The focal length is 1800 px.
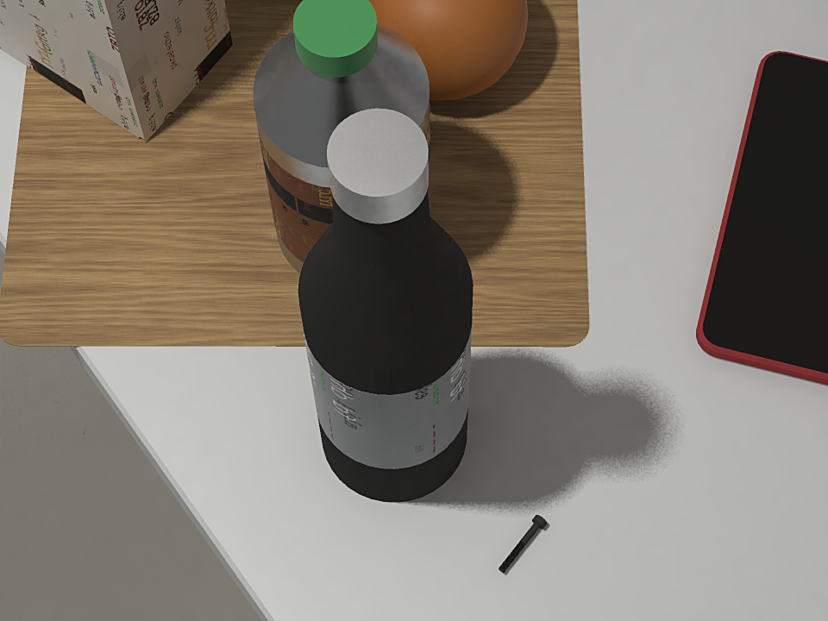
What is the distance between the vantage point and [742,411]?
743 millimetres

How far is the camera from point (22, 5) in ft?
2.49

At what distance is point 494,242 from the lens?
777mm

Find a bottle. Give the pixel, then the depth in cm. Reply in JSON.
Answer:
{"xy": [387, 316], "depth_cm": 58.6}

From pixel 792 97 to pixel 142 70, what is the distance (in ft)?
0.93

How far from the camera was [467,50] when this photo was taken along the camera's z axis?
2.482 ft

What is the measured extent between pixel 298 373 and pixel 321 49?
0.17 meters

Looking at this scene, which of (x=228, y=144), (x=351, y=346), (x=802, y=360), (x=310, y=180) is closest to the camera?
(x=351, y=346)

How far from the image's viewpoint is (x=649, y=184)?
789 millimetres

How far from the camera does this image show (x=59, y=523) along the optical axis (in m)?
1.41

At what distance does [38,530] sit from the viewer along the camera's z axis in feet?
4.63

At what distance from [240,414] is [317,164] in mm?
128

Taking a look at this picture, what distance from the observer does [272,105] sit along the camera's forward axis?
0.67 metres

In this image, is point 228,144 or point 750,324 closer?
point 750,324

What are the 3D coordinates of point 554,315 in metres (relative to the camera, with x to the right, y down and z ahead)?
(0.059, 0.002, 0.762)

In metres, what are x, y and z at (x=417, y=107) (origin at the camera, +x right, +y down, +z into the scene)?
(0.001, -0.076, 0.677)

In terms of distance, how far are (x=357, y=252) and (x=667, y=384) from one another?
9.03 inches

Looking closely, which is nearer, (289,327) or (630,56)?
(289,327)
